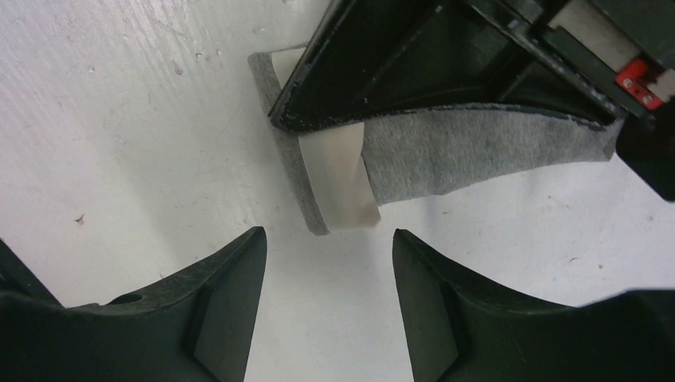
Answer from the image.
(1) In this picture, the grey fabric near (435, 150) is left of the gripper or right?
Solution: Right.
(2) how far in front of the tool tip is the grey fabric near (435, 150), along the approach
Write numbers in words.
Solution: Forty-three millimetres.
